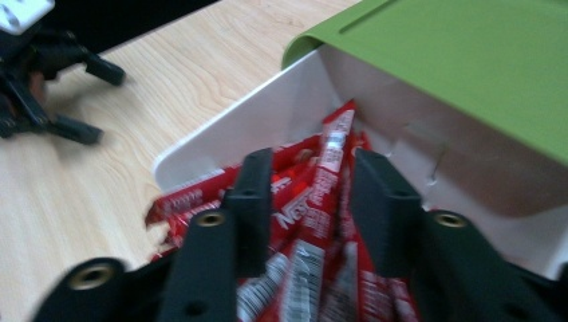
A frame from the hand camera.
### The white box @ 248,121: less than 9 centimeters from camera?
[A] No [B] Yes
A

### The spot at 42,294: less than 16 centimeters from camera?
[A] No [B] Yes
A

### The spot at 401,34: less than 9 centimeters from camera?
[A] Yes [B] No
B

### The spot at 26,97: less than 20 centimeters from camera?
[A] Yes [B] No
B

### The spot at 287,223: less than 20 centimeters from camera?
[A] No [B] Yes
B

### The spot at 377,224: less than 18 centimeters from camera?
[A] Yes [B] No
A

